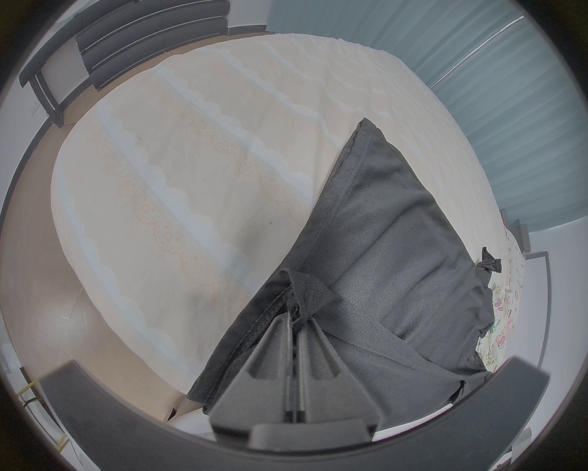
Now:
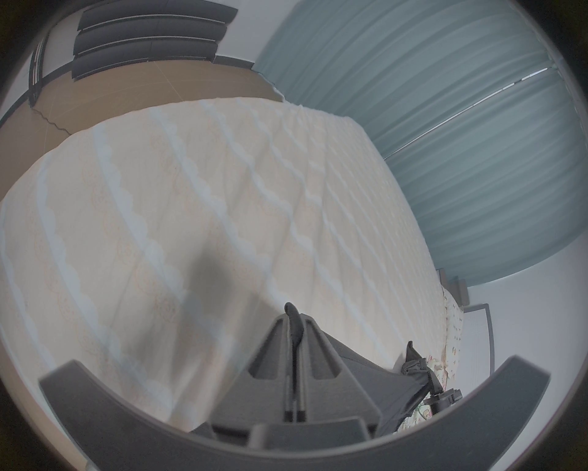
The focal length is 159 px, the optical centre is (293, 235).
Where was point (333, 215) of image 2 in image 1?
[398, 107]
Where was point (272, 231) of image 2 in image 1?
[359, 102]
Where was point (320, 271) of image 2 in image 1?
[401, 136]
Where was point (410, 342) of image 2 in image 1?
[484, 248]
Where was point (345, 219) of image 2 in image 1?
[408, 113]
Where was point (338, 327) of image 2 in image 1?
[427, 183]
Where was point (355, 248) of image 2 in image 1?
[423, 135]
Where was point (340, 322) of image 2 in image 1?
[427, 180]
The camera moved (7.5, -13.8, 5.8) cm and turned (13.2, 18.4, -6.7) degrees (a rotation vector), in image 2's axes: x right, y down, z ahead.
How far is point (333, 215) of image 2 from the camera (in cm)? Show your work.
Same point in image 1: (398, 107)
Lens distortion: too large to triangulate
Depth: about 28.7 cm
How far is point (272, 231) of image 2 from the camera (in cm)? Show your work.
Same point in image 1: (359, 102)
Lens distortion: too large to triangulate
Depth: about 19.4 cm
